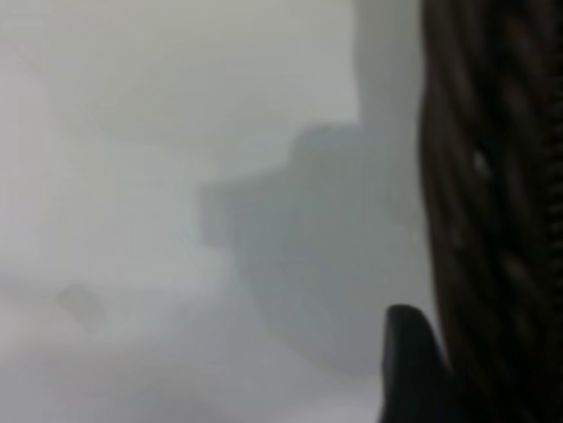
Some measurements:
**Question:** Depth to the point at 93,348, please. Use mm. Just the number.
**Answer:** 179

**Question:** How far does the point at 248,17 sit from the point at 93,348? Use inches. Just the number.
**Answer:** 4.2

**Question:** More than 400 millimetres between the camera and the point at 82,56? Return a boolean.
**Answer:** False

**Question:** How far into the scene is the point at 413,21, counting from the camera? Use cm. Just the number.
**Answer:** 15.3

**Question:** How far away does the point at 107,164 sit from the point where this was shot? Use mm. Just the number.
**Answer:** 165

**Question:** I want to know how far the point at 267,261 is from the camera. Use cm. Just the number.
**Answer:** 17.0

